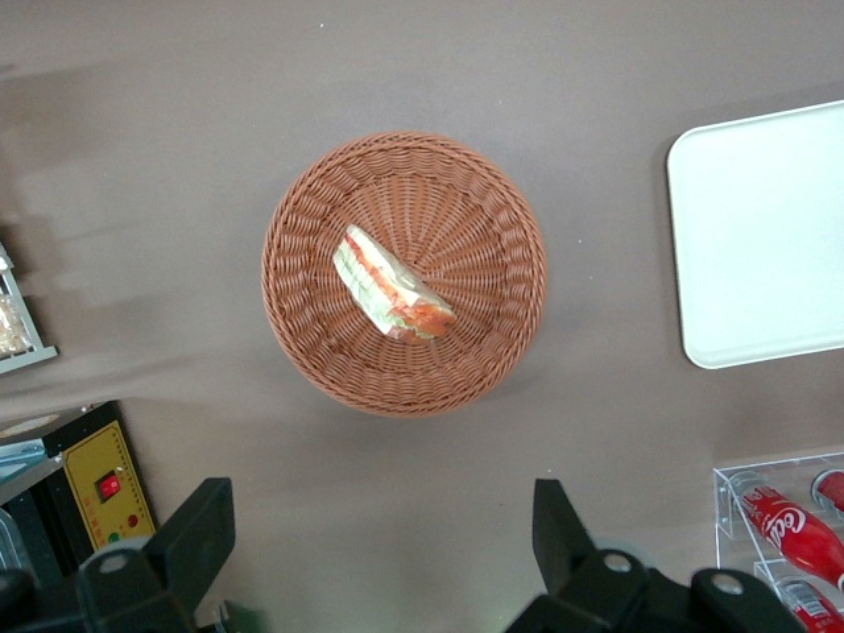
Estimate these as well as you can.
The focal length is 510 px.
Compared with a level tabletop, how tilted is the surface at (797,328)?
0 deg

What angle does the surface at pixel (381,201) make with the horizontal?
5 deg

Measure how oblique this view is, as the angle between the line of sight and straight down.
10 deg

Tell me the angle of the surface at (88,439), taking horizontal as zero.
89 deg

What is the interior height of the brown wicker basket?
48 mm

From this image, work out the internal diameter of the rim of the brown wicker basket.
275 mm

